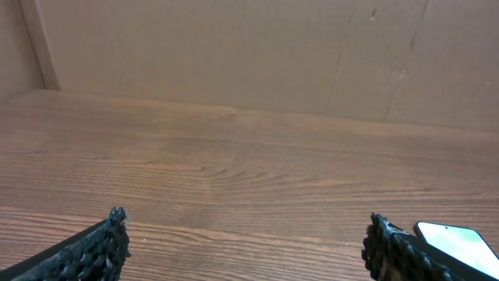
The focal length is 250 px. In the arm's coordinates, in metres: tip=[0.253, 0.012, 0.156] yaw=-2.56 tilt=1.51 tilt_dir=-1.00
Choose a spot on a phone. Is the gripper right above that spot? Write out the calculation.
Phone: at (456, 240)
Spot straight below the gripper: below the picture
Offset right in the picture ≈ 0.264 m
Offset up in the picture ≈ 0.135 m
Picture right, in the arm's axes = (cos(yaw), sin(yaw)) = (cos(-2.56), sin(-2.56)) = (-0.836, -0.549)
Picture up, in the arm's axes = (-sin(yaw), cos(yaw)) = (0.549, -0.836)
Move = offset right × picture right + offset up × picture up = 0.264 × (-0.836, -0.549) + 0.135 × (0.549, -0.836) = (-0.147, -0.258) m
Goal = tip + move = (0.253, 0.012) + (-0.147, -0.258) = (0.106, -0.246) m
Length of the move = √((-0.147)² + (-0.258)²) = 0.297 m
Lined up (within 0.02 m)? 0.297 ≥ 0.02, so no
